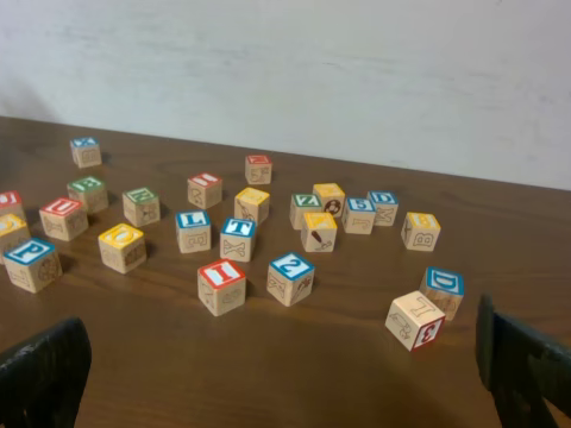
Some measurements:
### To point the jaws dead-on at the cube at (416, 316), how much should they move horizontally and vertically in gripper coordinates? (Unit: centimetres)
right 10 centimetres, then down 13 centimetres

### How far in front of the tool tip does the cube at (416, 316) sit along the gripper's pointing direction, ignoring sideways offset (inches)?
7 inches

